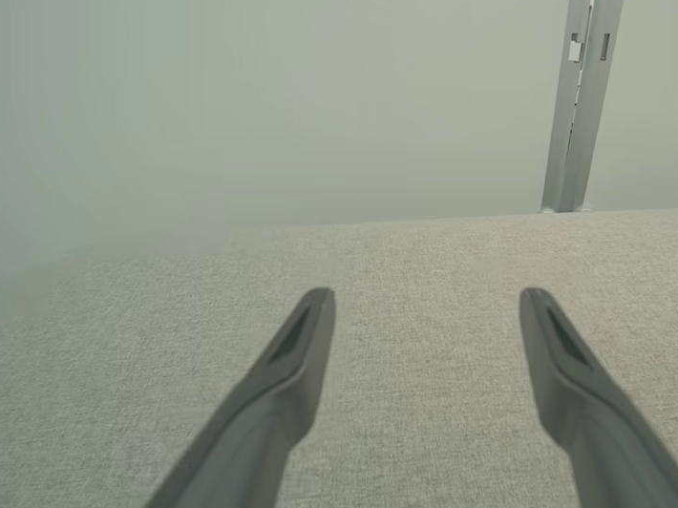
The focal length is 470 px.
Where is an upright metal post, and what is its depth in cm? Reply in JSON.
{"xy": [583, 83], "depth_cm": 67.7}
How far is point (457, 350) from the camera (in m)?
0.27
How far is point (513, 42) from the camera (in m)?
0.64
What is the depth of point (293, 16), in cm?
60.1
